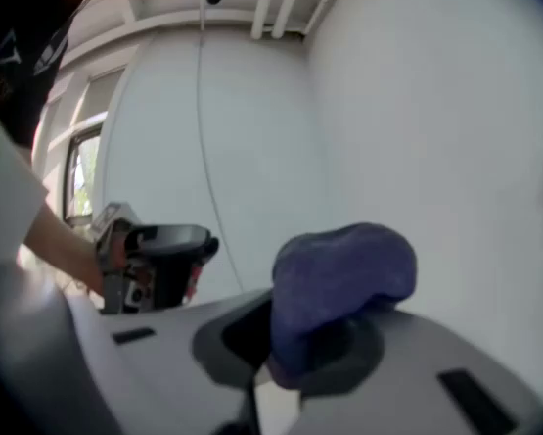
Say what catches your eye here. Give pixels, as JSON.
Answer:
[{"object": "cloth", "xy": [339, 274]}]

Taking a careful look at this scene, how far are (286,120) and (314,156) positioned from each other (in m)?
0.29

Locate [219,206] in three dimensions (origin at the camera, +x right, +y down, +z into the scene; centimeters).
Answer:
(-27.7, -6.0, 77.5)

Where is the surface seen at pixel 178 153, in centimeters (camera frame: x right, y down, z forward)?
(-51.9, -35.0, 72.4)

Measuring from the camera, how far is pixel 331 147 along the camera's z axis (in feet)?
2.67

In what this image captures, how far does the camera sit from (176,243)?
0.480ft

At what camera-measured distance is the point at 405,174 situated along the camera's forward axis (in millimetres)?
400

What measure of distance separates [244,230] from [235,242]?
0.08 metres

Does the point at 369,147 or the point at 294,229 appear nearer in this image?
the point at 369,147

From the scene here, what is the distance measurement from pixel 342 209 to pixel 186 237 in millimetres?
821

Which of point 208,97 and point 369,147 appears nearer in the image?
point 369,147

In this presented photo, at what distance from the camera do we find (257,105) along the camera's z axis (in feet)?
2.63

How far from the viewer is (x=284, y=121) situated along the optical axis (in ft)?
2.73

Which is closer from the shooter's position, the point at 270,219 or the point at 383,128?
the point at 383,128

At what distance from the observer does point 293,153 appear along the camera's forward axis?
847mm

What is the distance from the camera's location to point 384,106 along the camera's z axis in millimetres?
403

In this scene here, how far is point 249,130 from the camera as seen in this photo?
797 millimetres

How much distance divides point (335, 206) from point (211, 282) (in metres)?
0.86
